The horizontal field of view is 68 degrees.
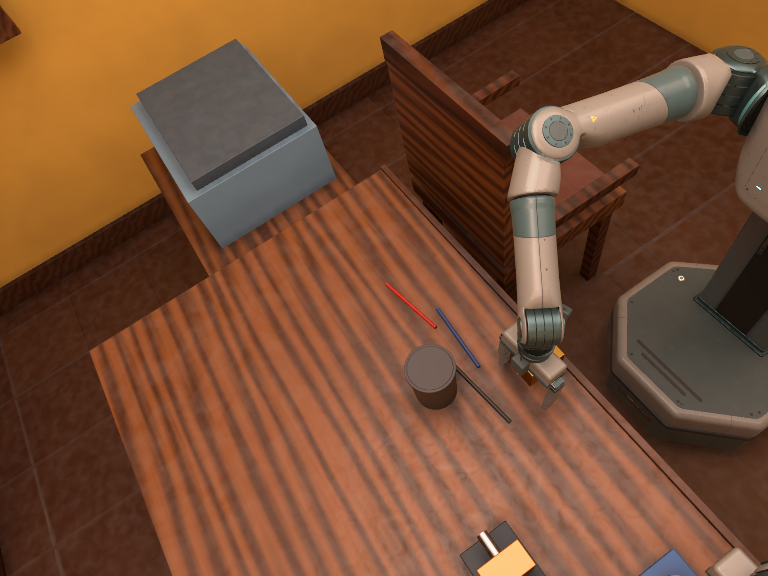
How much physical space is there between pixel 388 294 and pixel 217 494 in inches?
23.90

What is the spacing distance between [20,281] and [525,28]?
278.1 centimetres

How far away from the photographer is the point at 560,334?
978 mm

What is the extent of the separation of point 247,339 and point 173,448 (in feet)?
1.005

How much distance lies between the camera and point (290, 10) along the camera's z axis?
2.437 metres

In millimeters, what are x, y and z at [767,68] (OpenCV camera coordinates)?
(711, -407, 1058)

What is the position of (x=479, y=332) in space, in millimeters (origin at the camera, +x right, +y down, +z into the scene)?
(224, 105, 1342)

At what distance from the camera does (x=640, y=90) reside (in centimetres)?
104.5

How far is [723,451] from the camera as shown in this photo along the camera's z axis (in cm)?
182.5

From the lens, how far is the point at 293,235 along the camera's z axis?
62.56 inches

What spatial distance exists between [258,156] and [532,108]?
1.565 meters

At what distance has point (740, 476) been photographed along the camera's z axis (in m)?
1.781

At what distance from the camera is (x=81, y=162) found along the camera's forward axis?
7.865 feet

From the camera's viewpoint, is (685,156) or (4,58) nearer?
(4,58)

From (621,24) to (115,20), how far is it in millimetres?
2358

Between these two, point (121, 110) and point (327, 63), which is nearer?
point (121, 110)

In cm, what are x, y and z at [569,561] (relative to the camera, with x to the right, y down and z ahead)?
(34.9, 51.5, 107.6)

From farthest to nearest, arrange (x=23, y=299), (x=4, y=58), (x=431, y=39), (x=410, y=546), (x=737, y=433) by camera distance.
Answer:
1. (x=431, y=39)
2. (x=23, y=299)
3. (x=4, y=58)
4. (x=737, y=433)
5. (x=410, y=546)

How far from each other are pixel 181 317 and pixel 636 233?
5.748 ft

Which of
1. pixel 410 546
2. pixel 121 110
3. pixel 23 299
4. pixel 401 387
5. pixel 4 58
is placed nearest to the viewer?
pixel 410 546

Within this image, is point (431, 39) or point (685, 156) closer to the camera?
point (685, 156)

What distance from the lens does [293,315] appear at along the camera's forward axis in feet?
4.784

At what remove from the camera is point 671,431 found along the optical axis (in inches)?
69.22
